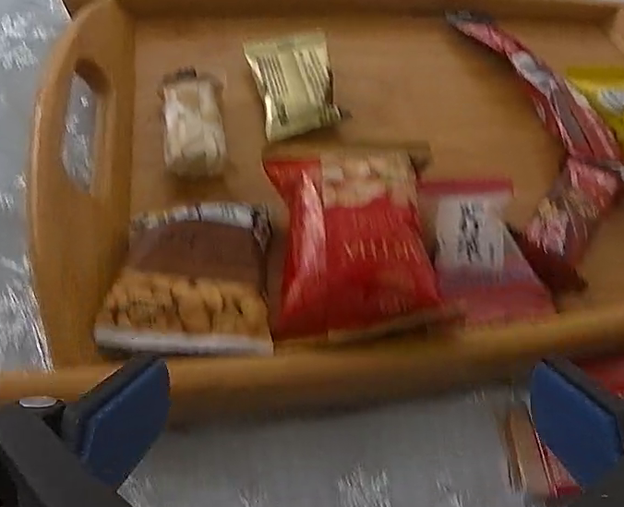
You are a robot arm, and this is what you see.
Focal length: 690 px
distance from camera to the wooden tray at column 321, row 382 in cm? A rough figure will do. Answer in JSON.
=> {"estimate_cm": 20}
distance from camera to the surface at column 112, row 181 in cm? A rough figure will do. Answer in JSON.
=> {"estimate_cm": 26}
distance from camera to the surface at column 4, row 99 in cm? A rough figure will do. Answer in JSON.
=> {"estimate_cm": 30}
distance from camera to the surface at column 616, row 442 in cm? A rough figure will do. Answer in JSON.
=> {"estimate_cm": 10}
